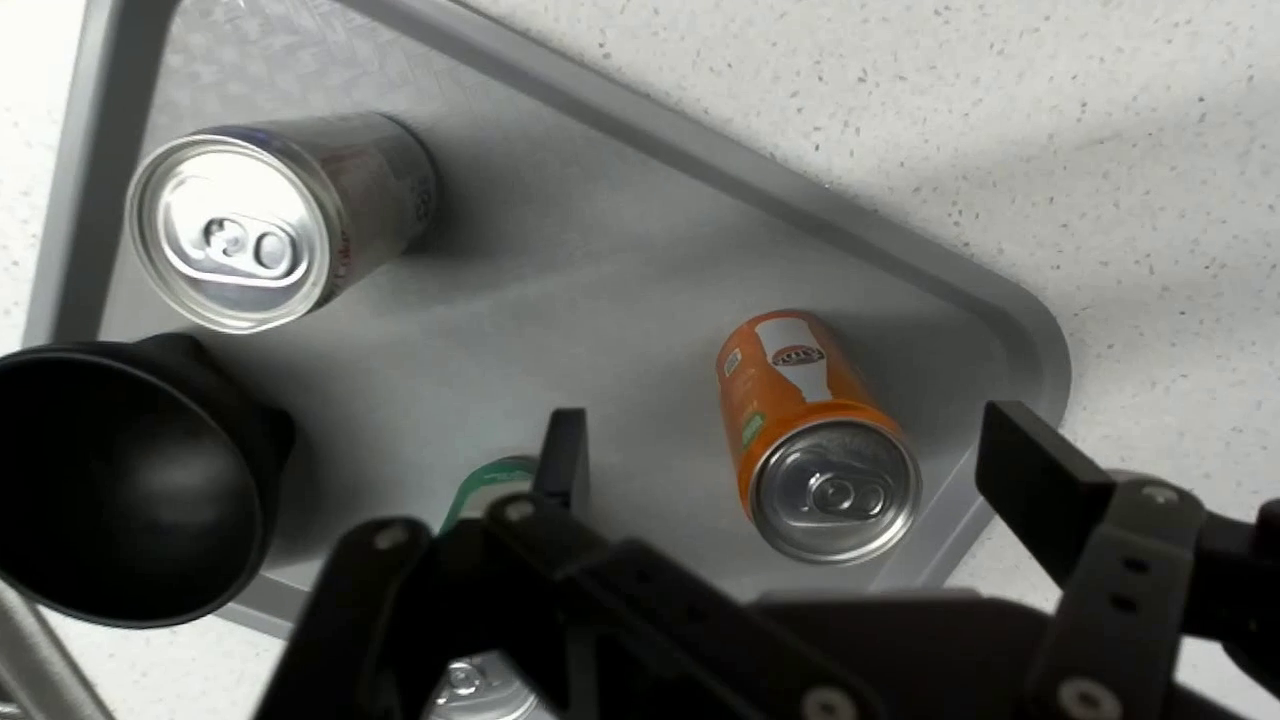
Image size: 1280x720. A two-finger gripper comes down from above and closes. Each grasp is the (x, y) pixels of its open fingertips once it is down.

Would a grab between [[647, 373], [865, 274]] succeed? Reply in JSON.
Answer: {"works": false, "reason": "misses"}

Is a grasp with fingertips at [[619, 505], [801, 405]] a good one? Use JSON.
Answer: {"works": false, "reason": "finger_hits_object"}

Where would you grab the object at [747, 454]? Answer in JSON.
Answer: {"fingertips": [[710, 491], [916, 402]]}

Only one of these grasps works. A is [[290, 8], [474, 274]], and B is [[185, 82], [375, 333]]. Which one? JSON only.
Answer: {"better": "B", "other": "slips"}

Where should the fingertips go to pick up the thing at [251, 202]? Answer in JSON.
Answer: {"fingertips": [[217, 91], [343, 325]]}

